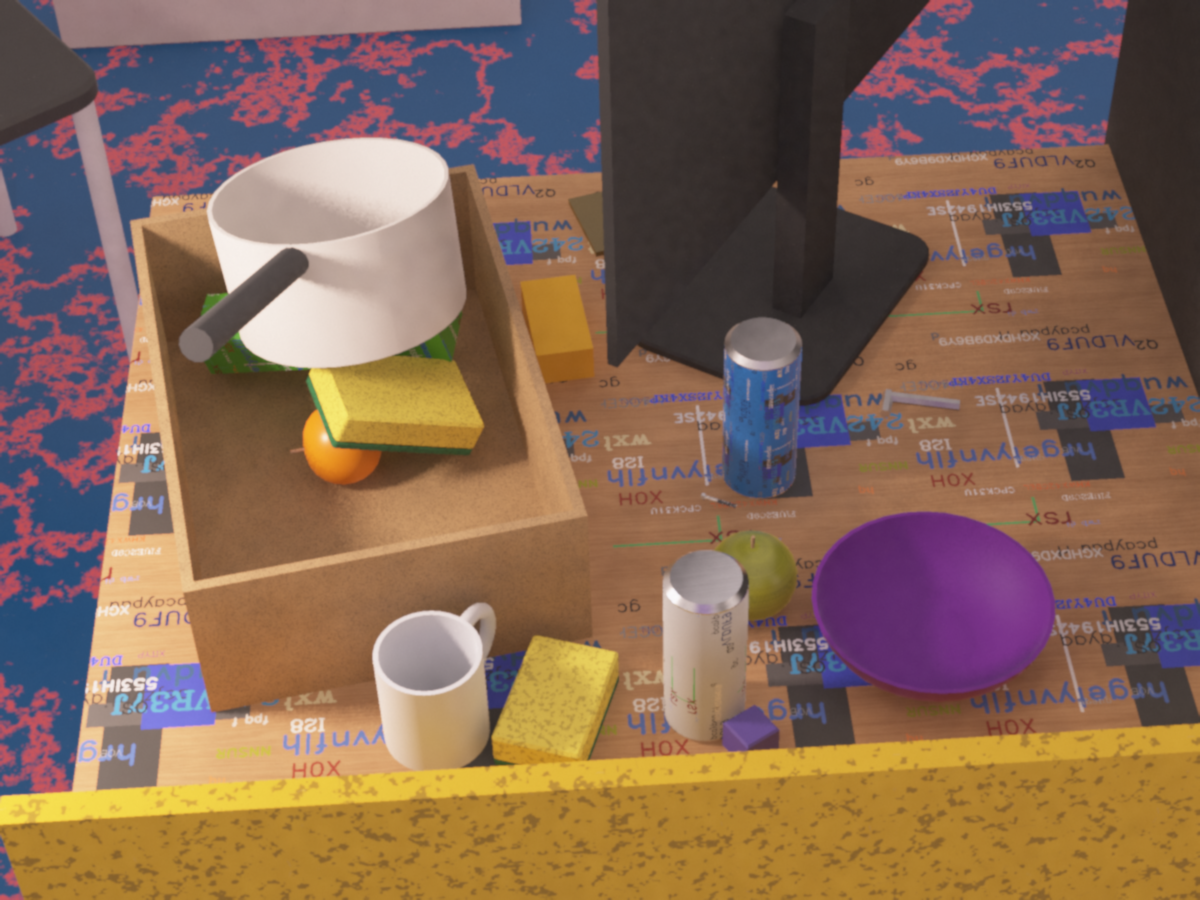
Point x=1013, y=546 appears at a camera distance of 1.52 m.
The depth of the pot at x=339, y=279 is 1.51 m.
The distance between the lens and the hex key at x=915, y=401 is 1.68 m.
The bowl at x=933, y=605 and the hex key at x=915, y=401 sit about 0.20 m from each other.
